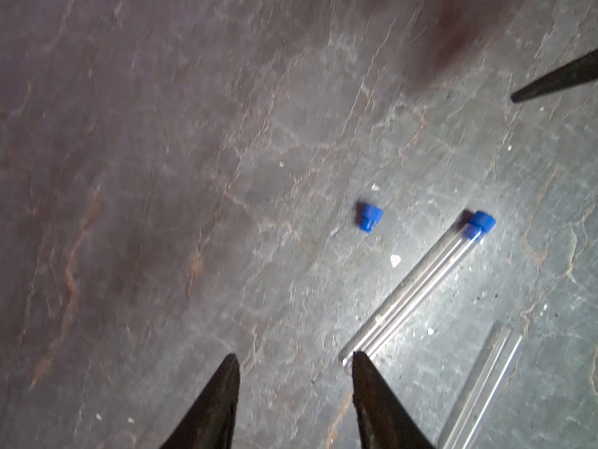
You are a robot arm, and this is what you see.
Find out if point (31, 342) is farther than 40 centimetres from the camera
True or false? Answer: False
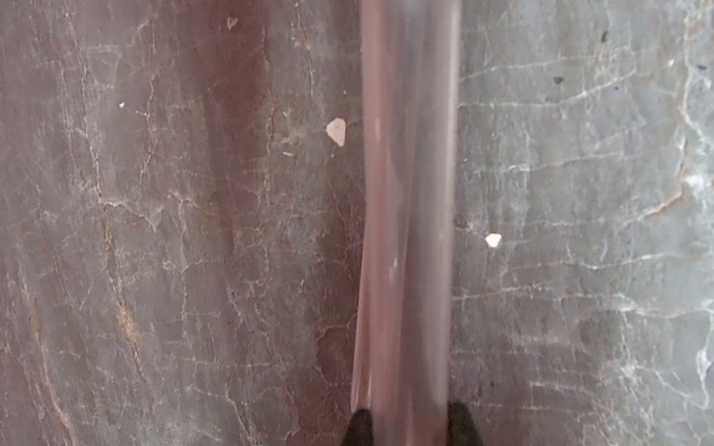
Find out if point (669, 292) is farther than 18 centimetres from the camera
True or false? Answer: False
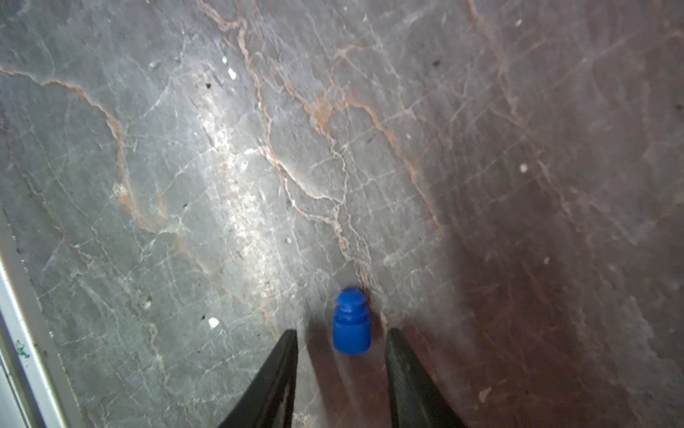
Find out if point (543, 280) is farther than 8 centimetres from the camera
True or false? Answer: True
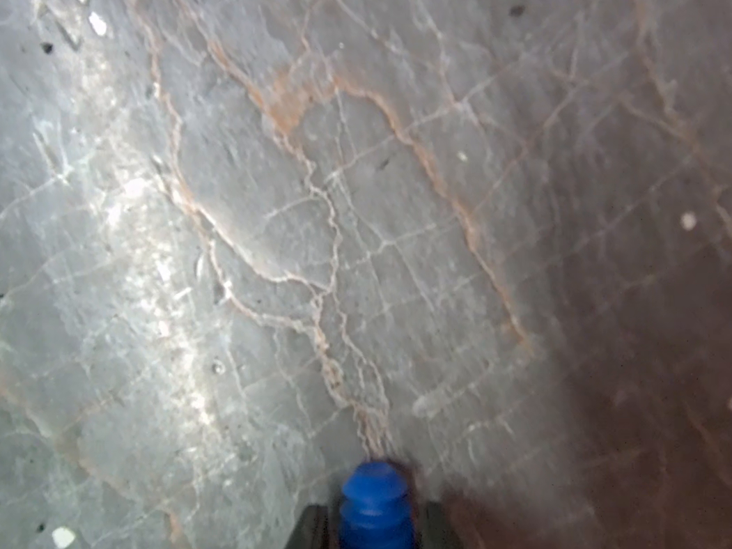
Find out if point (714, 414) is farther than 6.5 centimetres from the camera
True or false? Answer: True
